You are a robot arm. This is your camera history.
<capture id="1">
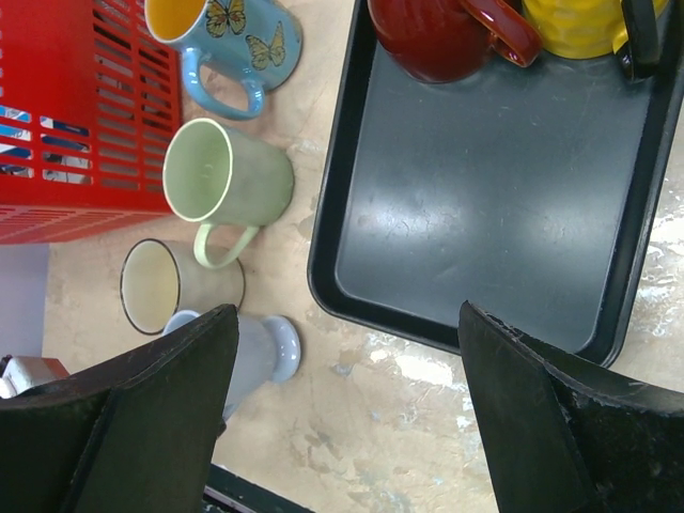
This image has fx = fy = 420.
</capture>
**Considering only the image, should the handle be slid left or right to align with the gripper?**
Right

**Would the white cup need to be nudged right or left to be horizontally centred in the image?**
Right

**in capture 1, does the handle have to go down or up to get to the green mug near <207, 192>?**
Down

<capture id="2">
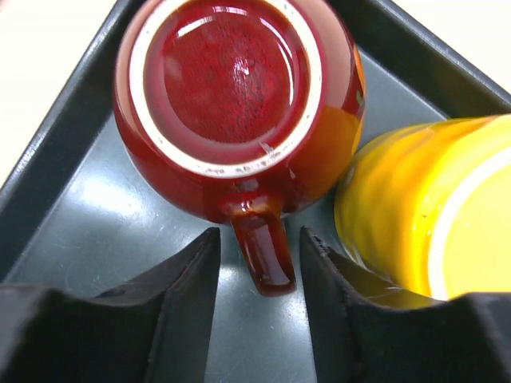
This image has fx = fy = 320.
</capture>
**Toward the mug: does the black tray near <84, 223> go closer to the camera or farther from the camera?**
Closer

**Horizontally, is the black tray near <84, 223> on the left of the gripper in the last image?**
Yes

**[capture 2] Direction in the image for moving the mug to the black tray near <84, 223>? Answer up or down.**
Down

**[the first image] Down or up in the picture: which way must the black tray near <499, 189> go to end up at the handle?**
Up

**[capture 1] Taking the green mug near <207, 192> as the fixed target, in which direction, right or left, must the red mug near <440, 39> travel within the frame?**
Left

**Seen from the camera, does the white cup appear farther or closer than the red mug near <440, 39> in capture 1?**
Farther

